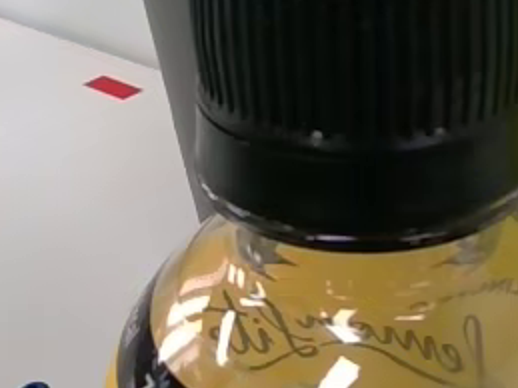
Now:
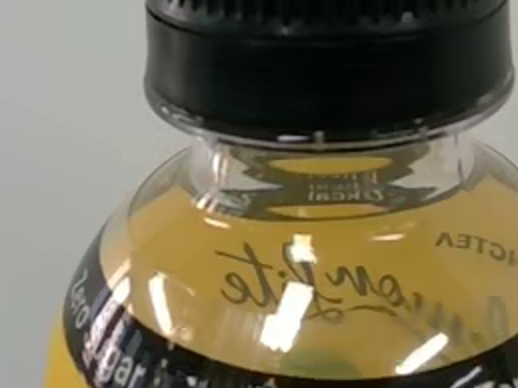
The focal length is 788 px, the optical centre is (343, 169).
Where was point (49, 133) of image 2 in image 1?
out of view
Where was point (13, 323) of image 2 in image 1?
out of view
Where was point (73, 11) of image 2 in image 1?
out of view
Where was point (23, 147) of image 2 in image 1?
out of view
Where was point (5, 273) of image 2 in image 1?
out of view
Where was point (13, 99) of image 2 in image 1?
out of view
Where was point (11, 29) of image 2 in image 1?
out of view
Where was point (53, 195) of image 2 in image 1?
out of view
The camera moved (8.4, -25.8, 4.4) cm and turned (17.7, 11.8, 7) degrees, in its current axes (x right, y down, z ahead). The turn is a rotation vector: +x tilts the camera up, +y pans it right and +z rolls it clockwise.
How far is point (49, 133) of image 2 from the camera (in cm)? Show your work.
Match in image 1: out of view, so can't triangulate
Estimated depth ~ 29.6 cm
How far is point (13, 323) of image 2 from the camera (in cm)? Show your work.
Match in image 1: out of view, so can't triangulate
Estimated depth ~ 32.3 cm
